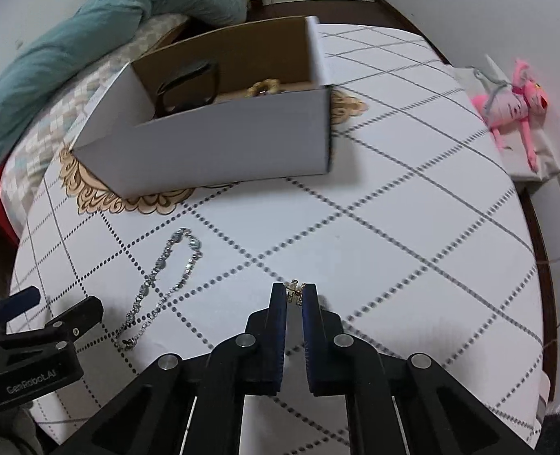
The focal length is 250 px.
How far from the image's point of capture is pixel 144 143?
132mm

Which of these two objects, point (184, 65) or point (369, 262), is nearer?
point (369, 262)

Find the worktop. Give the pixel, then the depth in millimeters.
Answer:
[397, 235], 144 millimeters

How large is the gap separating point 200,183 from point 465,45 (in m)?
1.149

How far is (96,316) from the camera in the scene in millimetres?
131

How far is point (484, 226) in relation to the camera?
134 mm

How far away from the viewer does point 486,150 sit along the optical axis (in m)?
0.157

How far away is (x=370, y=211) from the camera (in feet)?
0.502

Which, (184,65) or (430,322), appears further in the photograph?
(184,65)

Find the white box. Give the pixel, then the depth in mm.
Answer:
(222,141), 138 mm

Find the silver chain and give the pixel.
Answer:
(160, 276)

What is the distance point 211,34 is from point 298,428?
293mm

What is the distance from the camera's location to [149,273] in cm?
15.9

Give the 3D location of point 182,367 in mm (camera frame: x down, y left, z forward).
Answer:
(41, 29, 62)

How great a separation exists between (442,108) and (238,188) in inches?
7.93

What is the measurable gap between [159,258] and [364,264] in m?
0.135

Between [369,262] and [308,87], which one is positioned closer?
[369,262]

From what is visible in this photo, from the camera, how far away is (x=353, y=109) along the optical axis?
193 millimetres

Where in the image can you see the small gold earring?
(295, 290)

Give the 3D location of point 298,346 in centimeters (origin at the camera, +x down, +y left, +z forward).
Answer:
(6.5, -0.9, 12.7)

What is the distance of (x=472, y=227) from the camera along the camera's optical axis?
5.34 inches
